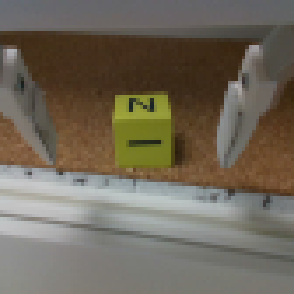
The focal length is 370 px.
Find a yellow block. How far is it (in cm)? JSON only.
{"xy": [145, 131], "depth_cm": 21.1}
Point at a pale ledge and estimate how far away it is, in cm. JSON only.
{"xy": [148, 183], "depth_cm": 21.9}
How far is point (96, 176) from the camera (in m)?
0.225
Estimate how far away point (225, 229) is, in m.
0.198
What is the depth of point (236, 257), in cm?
18.5
